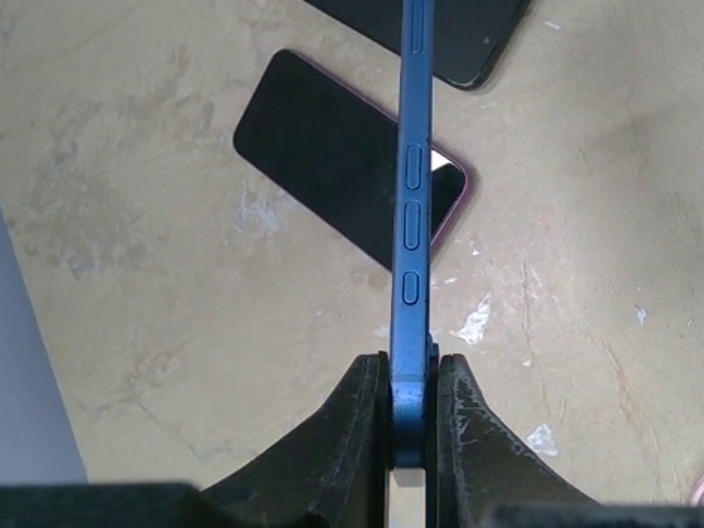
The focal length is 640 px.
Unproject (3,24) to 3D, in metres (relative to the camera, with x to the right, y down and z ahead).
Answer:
(-0.250, -0.175, 0.506)

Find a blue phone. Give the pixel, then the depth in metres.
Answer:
[413, 148], 0.132 metres

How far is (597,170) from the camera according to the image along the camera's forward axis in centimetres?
30.2

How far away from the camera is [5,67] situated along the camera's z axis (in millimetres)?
508

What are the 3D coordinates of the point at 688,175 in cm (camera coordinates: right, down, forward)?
(15.8, -4.2, 28.1)

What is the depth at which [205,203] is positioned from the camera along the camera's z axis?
0.425 m

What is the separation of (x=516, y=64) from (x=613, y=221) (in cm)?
9.4

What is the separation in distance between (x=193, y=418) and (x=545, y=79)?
1.011ft

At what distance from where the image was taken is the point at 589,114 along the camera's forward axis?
0.302m

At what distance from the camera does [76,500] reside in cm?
3.6

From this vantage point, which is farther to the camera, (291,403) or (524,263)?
(291,403)

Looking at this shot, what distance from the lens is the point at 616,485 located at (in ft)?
1.012

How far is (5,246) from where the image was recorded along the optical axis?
21.26 inches

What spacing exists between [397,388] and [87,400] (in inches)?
16.95

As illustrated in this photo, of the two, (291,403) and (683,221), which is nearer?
(683,221)

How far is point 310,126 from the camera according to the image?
1.221 feet

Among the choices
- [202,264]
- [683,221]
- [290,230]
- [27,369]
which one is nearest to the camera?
[683,221]

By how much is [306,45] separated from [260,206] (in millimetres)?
99
